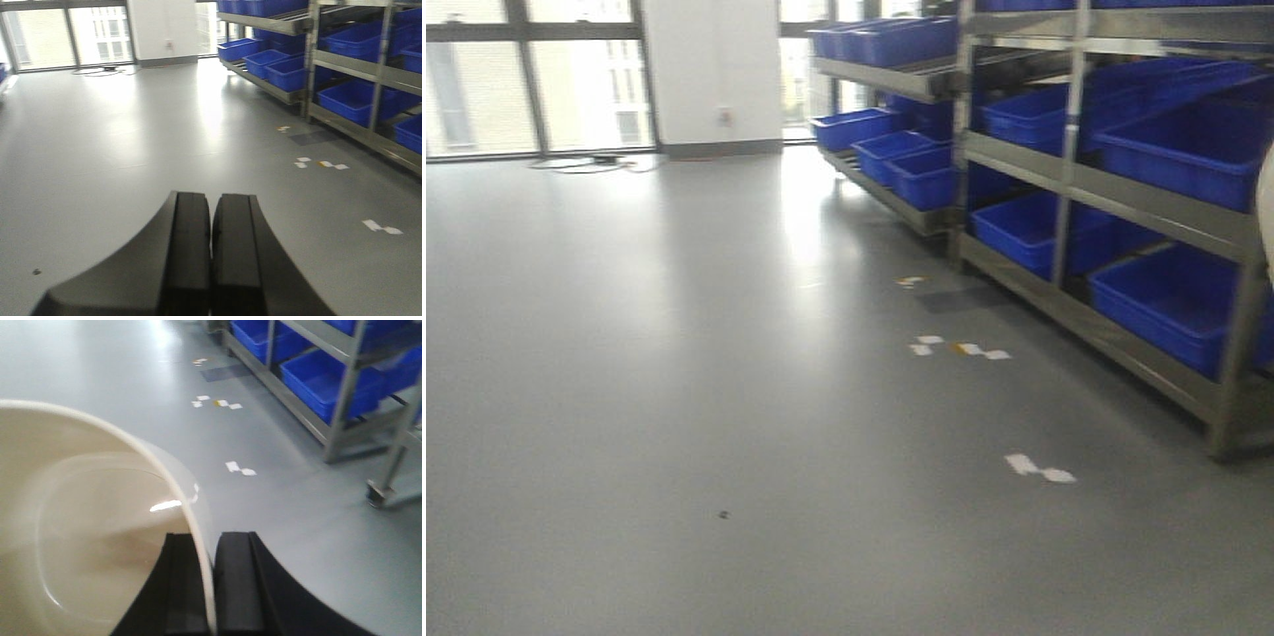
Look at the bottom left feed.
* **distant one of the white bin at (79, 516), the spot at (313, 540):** spot at (313, 540)
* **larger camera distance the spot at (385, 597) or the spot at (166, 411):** spot at (166, 411)
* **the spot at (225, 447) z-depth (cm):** 162.5
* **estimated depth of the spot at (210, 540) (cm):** 11.3
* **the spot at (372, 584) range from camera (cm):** 110.0
